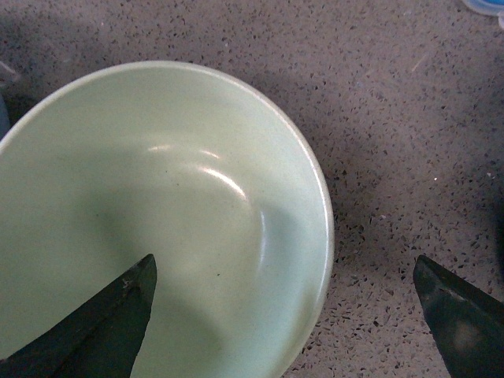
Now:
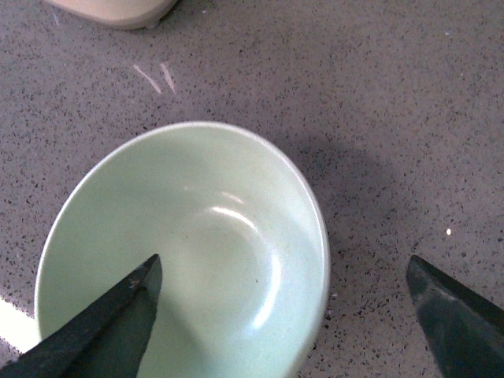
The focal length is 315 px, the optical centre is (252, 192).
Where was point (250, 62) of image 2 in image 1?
out of view
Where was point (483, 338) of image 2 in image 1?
on the gripper
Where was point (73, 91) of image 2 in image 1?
out of view
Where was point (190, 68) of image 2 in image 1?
out of view
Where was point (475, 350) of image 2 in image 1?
on the gripper
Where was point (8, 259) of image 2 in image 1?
out of view
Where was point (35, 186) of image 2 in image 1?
out of view
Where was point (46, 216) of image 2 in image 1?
out of view
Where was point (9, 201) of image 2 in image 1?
out of view
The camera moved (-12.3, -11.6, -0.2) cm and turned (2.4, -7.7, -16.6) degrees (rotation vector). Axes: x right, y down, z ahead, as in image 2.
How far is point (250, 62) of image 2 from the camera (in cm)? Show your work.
Same point in image 1: out of view, so can't triangulate
Depth ≈ 24.3 cm
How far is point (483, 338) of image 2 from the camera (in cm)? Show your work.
Same point in image 1: it moves with the camera, so can't triangulate
Depth ≈ 7.1 cm
